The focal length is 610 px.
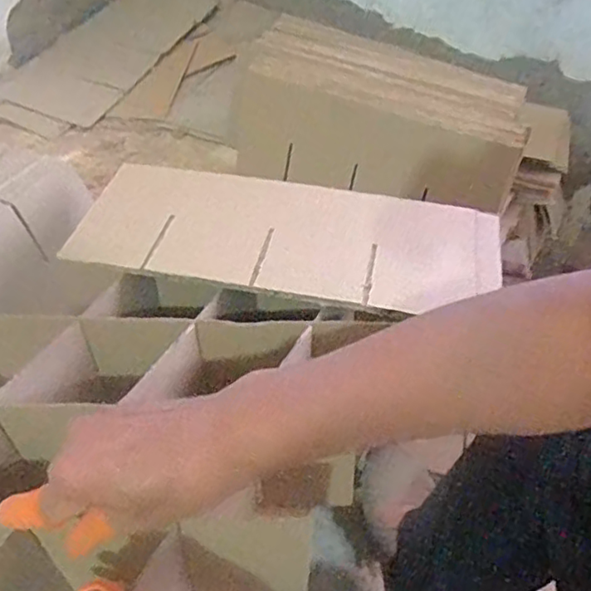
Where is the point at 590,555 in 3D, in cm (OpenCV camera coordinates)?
(19.8, 17.5, 41.1)

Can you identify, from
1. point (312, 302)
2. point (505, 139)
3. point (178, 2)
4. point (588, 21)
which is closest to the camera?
point (312, 302)

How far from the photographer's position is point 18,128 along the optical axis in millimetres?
842

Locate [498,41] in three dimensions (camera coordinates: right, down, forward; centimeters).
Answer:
(30.0, -37.5, 90.6)

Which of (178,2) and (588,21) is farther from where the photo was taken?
(178,2)

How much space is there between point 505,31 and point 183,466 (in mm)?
840

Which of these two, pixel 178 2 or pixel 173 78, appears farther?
pixel 178 2

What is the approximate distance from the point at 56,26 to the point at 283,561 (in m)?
0.84

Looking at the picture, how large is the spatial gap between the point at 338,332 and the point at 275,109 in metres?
0.36

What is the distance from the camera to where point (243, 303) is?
0.46 meters

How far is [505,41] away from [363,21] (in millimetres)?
234

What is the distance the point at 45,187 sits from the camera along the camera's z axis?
0.57 m

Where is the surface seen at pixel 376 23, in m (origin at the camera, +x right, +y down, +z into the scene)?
(0.131, -0.439, 0.988)

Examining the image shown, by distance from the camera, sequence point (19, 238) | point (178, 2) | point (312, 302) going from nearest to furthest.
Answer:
1. point (312, 302)
2. point (19, 238)
3. point (178, 2)

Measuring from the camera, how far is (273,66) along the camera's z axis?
701mm

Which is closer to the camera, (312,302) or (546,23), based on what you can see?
(312,302)

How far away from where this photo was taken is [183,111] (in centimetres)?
85.7

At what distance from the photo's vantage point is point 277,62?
706 millimetres

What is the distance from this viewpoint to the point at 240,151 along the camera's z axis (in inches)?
30.48

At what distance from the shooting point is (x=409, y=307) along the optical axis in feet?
1.45

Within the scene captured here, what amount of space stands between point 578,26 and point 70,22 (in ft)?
2.45

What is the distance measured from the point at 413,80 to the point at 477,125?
10.4cm

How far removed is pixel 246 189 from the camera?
53.6 centimetres
